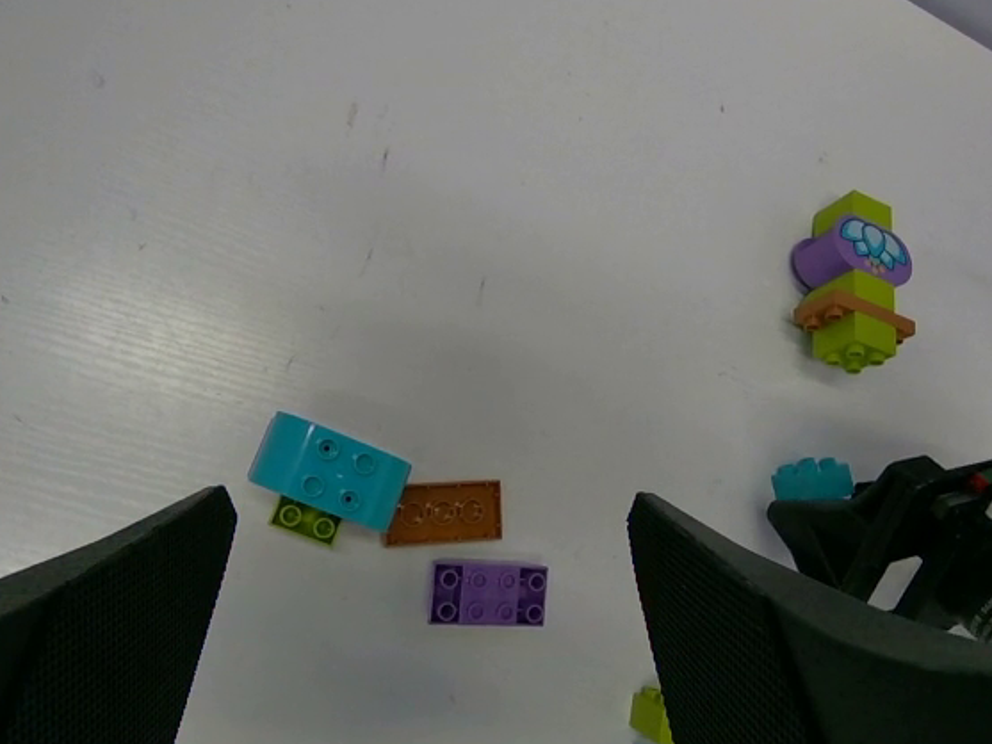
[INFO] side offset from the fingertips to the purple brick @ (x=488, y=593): 2.2 cm right.
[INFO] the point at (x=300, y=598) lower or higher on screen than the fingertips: Lower.
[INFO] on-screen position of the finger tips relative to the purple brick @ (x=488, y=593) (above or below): Above.
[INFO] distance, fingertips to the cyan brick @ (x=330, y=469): 13.9 cm.
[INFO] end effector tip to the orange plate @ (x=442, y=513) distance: 21.9 cm.
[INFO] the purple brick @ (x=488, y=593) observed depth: 35.9 cm.
